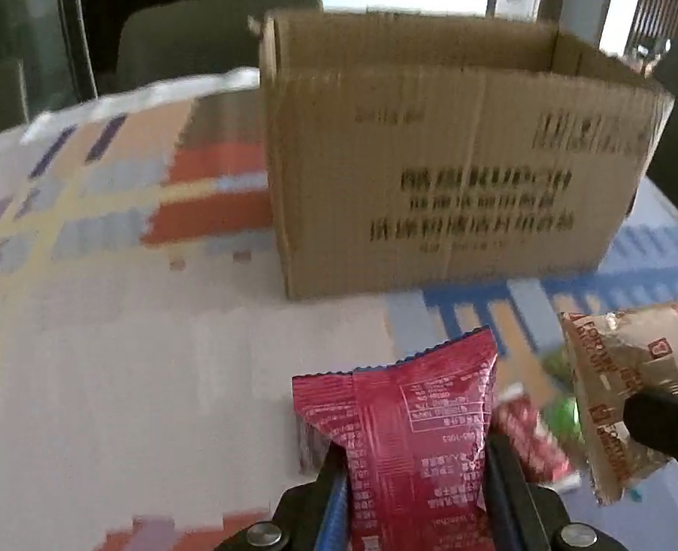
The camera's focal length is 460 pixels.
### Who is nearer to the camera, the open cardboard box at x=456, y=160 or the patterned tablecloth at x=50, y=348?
The open cardboard box

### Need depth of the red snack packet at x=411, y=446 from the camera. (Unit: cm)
9.9 cm

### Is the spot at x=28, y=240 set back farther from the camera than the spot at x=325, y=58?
Yes

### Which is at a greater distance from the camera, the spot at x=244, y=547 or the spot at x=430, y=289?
The spot at x=430, y=289

